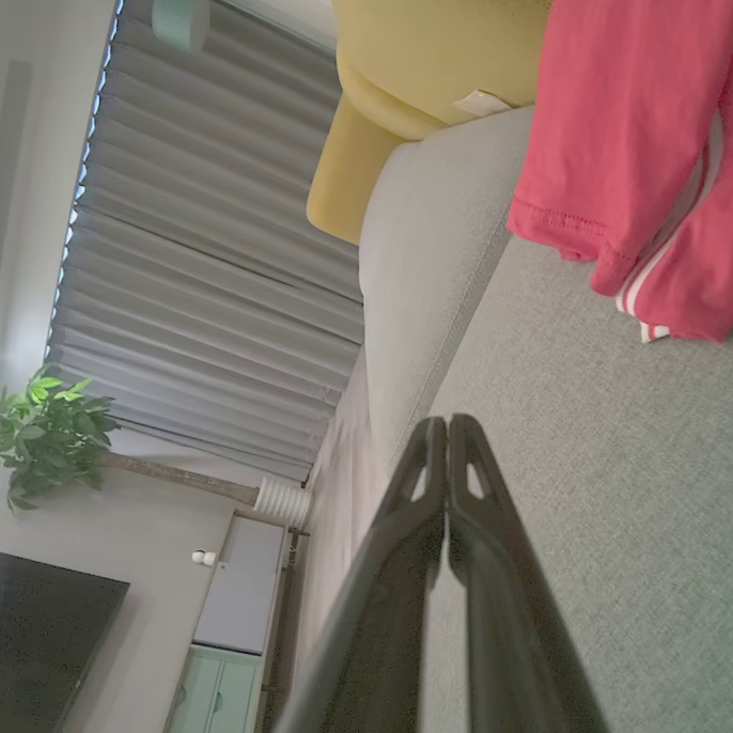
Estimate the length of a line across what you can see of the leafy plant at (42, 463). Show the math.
Actual span ≈ 77.6 cm
Endpoints: (31, 509), (64, 382)
Span in pixels = √((64 − 31)² + (509 − 382)²) = 131 px
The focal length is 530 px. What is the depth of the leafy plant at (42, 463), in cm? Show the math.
Depth = focal length × actual span / span in pixels = 530 × 77.6 / 131 = 314.0 cm
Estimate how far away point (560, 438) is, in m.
0.24
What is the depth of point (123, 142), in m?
3.25
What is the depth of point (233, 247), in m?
3.60
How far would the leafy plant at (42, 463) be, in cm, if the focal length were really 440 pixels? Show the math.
Depth = focal length × actual span / span in pixels = 440 × 77.6 / 131 = 260.6 cm
